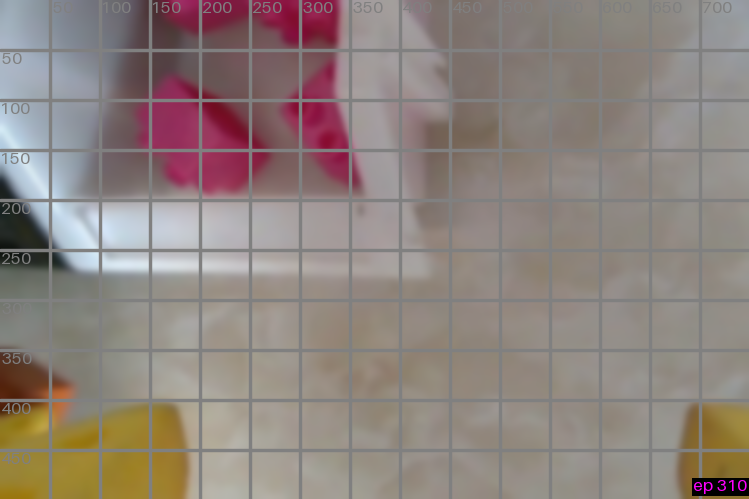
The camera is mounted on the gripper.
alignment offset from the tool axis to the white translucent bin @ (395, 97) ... 0.9 centimeters left, then 0.8 centimeters up
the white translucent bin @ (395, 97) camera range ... 18.6 centimeters
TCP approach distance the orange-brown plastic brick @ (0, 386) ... 10.5 centimeters
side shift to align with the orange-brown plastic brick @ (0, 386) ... 13.6 centimeters left
